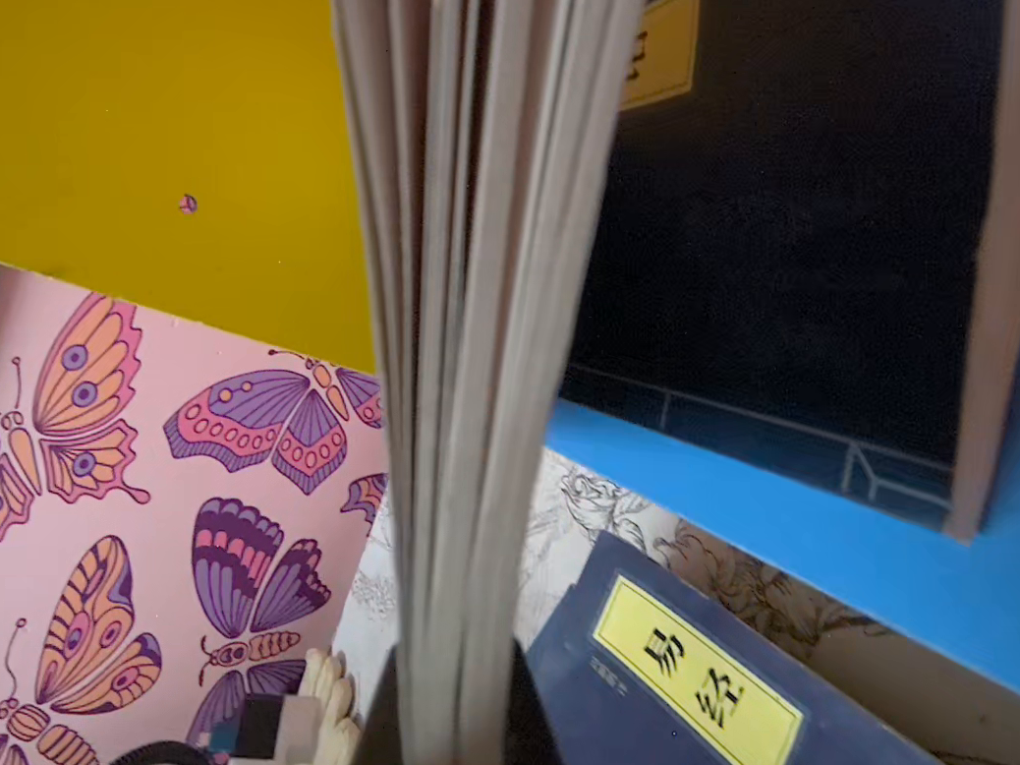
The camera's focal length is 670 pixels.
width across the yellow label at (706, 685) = 1.2 inches.
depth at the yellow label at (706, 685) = 10.8 inches.
